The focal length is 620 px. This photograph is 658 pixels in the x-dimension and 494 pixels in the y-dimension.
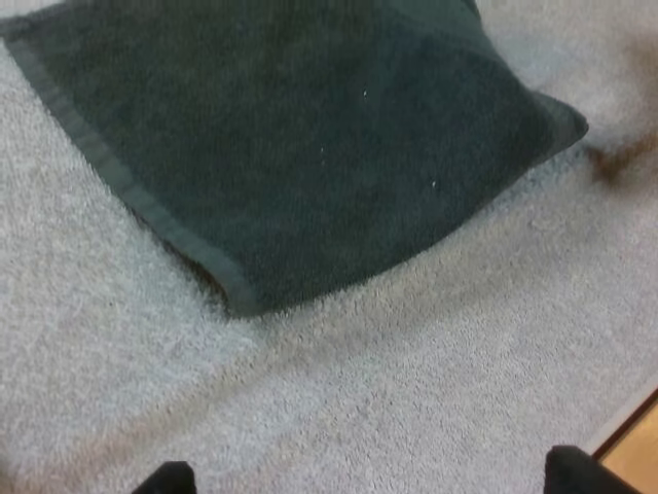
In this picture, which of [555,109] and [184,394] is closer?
[184,394]

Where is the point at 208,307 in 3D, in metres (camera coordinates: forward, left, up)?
(0.302, 0.064, -0.024)

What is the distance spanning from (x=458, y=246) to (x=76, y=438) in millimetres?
219

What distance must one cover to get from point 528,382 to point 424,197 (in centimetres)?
12.0

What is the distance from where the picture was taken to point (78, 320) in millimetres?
282

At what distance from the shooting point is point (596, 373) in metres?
0.37

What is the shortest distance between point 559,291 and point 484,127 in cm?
10.9

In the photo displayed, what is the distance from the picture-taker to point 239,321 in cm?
30.6

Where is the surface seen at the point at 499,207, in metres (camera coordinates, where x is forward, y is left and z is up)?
(0.380, -0.096, 0.030)

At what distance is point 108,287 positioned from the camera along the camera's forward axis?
0.950 feet

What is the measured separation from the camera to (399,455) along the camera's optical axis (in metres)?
0.32

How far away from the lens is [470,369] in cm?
34.3

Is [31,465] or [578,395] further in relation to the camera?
[578,395]

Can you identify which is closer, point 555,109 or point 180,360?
point 180,360

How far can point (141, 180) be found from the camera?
0.31m

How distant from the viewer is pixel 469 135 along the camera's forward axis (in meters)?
0.37

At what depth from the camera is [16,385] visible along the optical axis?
0.27 meters

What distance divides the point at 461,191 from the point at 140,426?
0.21m

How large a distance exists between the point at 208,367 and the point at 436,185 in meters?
0.17

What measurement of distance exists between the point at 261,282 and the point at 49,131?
4.79 inches

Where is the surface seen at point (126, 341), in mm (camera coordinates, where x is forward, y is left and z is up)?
(286, 97, -38)
